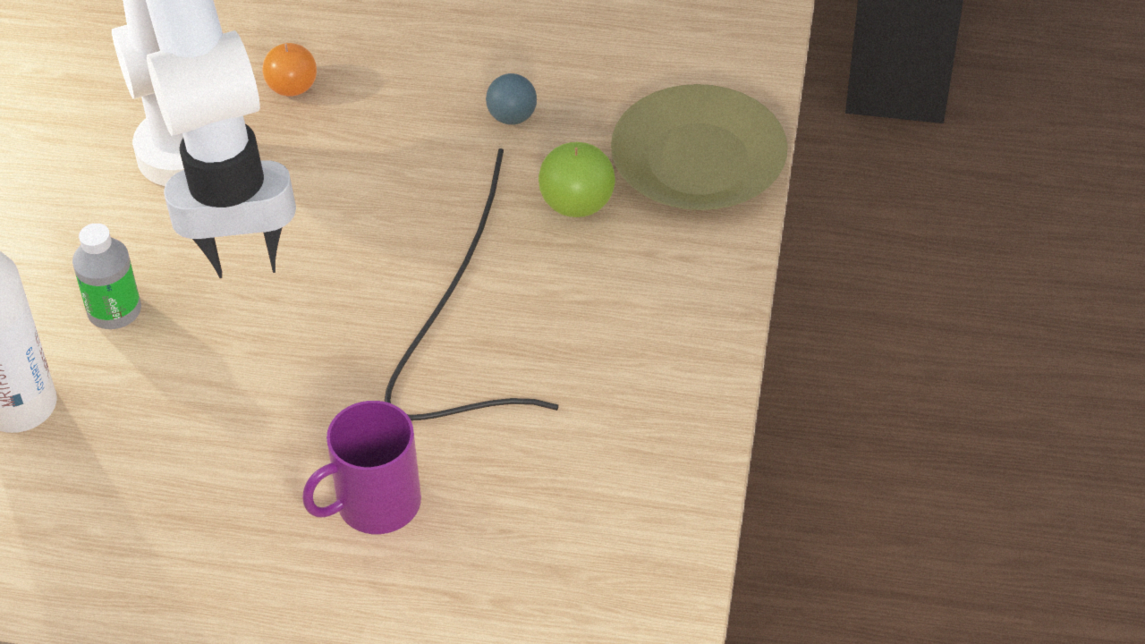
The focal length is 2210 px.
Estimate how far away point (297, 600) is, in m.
2.06
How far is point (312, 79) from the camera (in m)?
2.48
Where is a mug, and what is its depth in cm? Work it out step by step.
Position in the image: (369, 487)
Endpoints: (352, 526), (392, 404)
Apparent size = sqrt((392 - 352)**2 + (526 - 404)**2) = 128 px
Physical size ~ 12.5 cm
Distance = focal length * physical size / apparent size = 2210 * 12.5 / 128 = 215.8 cm
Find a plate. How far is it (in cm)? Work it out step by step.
Position in the image: (699, 147)
Endpoints: (611, 147), (786, 147)
Apparent size = 786 - 611 = 175 px
Physical size ~ 19.1 cm
Distance = focal length * physical size / apparent size = 2210 * 19.1 / 175 = 241.2 cm
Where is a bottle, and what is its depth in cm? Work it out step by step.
Position in the image: (106, 278)
Endpoints: (78, 282), (132, 269)
Apparent size = sqrt((132 - 78)**2 + (282 - 269)**2) = 56 px
Physical size ~ 5.5 cm
Distance = focal length * physical size / apparent size = 2210 * 5.5 / 56 = 217.1 cm
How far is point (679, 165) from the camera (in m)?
2.41
